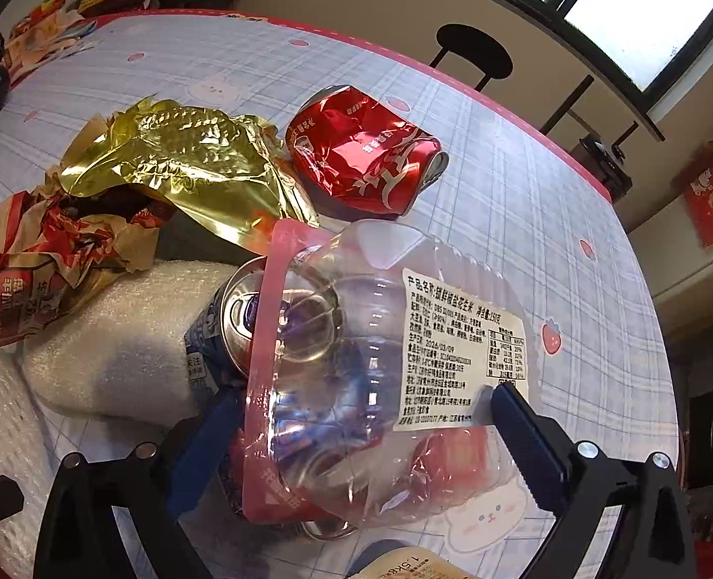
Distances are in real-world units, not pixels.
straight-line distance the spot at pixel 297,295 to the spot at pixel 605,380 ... 28.6 cm
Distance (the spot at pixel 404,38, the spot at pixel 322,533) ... 130.2 cm
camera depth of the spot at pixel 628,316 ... 25.9 cm
